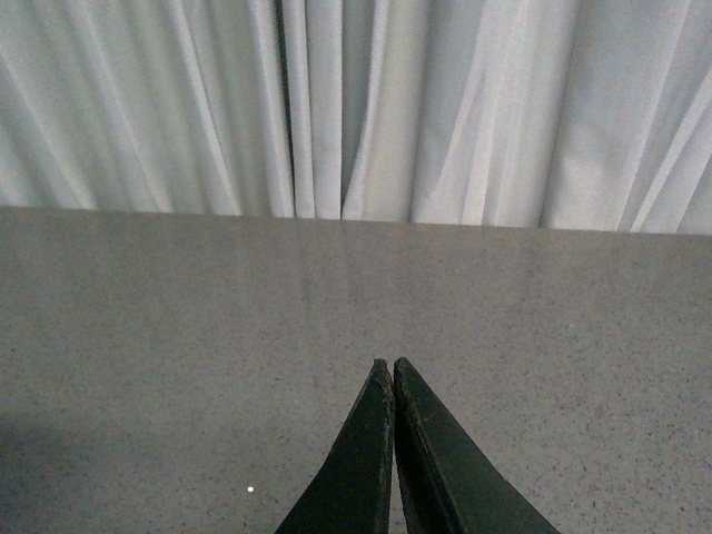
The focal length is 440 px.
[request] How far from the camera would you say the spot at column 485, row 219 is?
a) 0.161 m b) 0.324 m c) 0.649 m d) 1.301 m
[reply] c)
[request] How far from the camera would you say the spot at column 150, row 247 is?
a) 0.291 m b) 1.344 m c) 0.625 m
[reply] c)
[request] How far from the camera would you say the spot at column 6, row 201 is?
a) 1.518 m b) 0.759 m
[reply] b)
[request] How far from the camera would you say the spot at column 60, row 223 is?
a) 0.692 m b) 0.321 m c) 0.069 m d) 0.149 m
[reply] a)
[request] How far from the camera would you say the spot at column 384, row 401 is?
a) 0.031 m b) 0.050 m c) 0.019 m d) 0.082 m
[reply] d)
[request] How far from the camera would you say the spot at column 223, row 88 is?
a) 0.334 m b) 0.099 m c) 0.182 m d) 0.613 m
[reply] d)
